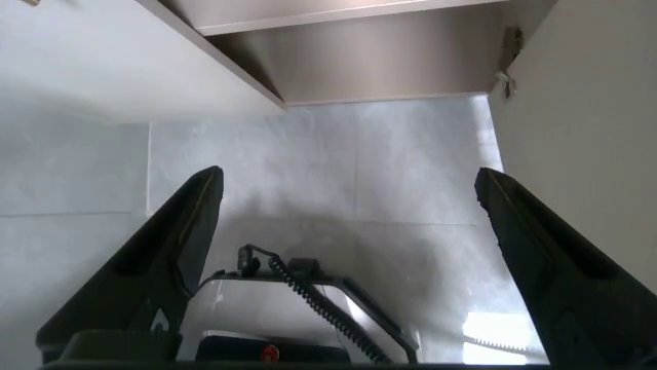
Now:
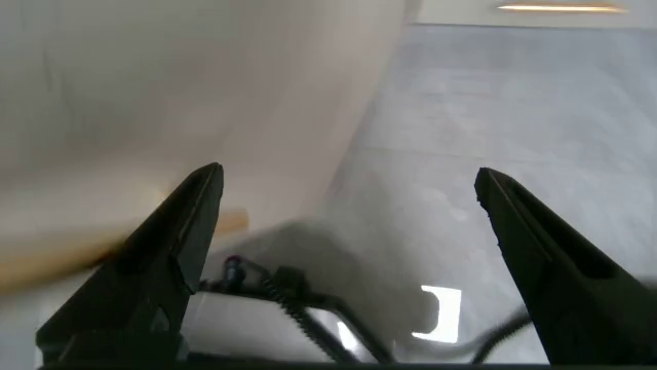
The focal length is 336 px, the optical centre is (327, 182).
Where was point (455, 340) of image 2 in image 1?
out of view
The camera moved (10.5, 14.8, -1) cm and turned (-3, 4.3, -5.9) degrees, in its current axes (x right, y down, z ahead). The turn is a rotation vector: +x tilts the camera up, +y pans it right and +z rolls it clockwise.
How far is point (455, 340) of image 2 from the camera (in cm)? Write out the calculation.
Match in image 1: out of view, so can't triangulate
Depth by eye ~ 68.5 cm
